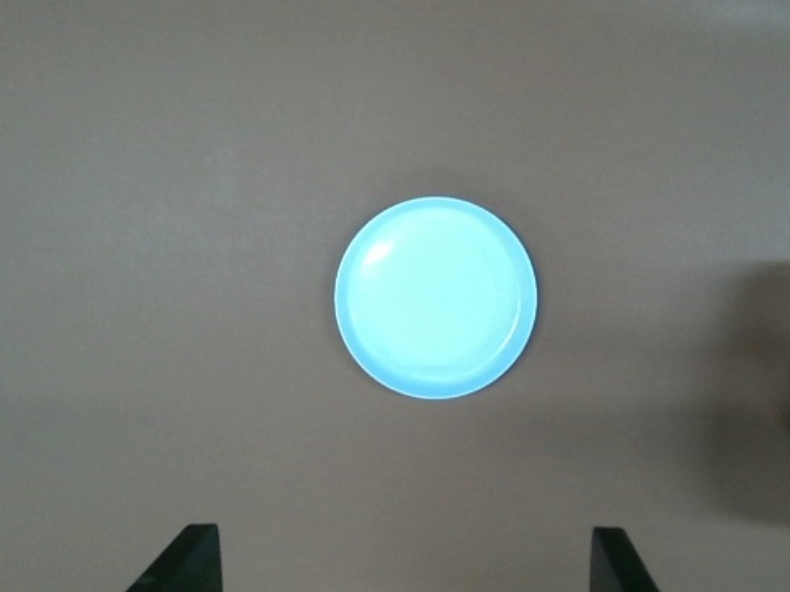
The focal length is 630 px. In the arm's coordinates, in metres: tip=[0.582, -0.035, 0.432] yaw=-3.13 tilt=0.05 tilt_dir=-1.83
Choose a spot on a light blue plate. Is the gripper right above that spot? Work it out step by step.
Light blue plate: pixel (433, 284)
Going straight down, the gripper lands at: (429, 370)
Error right in the image: about 0.006 m
Error up in the image: about 0.081 m
Image right, in the arm's axes = (cos(yaw), sin(yaw)) = (cos(-3.13), sin(-3.13)) = (-1.000, -0.012)
Image up, in the arm's axes = (-sin(yaw), cos(yaw)) = (0.012, -1.000)
Move = error right * image right + error up * image up = 0.006 * (-1.000, -0.012) + 0.081 * (0.012, -1.000) = (-0.005, -0.081) m
New position = tip + move = (0.582, -0.035) + (-0.005, -0.081) = (0.577, -0.116) m
Distance to move = sqrt((-0.005)^2 + (-0.081)^2) = 0.081 m
Lined up (within 0.02 m)? 0.081 >= 0.02, so no
